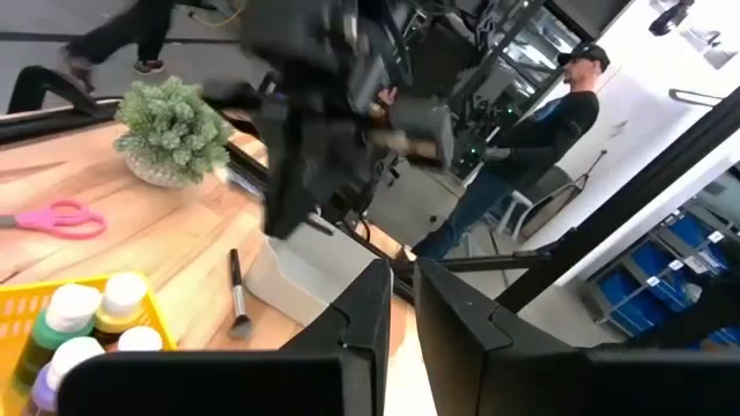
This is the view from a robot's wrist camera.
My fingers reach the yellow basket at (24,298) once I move 27.7 cm left, 10.4 cm down and 14.6 cm forward.
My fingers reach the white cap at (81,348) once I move 19.5 cm left, 10.6 cm down and 9.3 cm forward.
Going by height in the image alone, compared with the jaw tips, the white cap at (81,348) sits lower.
